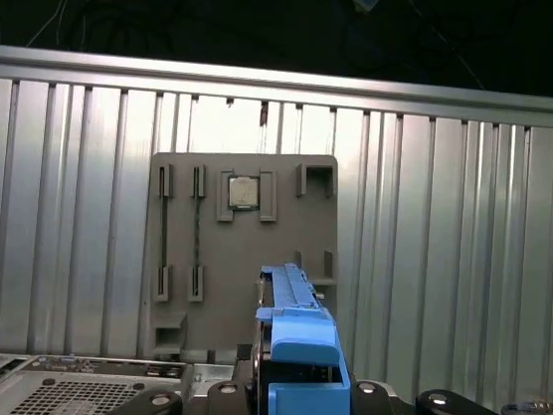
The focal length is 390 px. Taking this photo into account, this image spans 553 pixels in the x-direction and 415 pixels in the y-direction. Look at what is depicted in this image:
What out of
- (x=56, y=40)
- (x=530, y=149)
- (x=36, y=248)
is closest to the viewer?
(x=36, y=248)

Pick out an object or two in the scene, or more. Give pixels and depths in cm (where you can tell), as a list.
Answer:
- disk (290, 308)
- ribbed metal table (449, 243): 46.8 cm
- grey fixture plate (244, 254): 43.8 cm

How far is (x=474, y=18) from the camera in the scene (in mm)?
1379

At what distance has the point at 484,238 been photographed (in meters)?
0.47

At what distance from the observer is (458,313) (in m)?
0.47

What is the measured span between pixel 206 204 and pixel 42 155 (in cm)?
19.2

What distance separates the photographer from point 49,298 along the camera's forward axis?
16.88 inches

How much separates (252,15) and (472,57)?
781mm

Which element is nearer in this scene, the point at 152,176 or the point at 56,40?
the point at 152,176

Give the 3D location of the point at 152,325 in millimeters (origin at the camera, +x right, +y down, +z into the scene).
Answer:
(-136, 130, 426)

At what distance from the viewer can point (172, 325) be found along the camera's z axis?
15.57 inches

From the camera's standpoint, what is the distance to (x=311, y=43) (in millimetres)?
1336

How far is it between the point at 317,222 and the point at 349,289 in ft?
0.28

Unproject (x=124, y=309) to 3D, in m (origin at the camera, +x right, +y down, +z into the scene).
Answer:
(-0.170, 0.114, 0.435)

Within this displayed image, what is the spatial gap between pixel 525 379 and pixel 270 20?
1241mm

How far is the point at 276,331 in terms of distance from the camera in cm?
11.0

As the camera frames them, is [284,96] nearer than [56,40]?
Yes

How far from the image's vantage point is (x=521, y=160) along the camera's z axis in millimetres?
478
